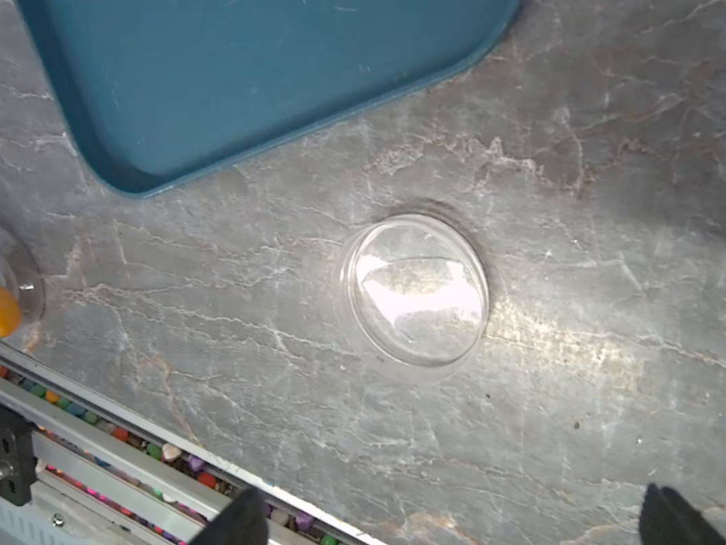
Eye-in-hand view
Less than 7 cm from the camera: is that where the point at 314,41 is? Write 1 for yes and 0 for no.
0

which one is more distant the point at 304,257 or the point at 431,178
the point at 304,257

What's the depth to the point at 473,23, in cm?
approximately 14.8 cm

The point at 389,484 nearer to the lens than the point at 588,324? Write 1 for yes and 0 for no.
0

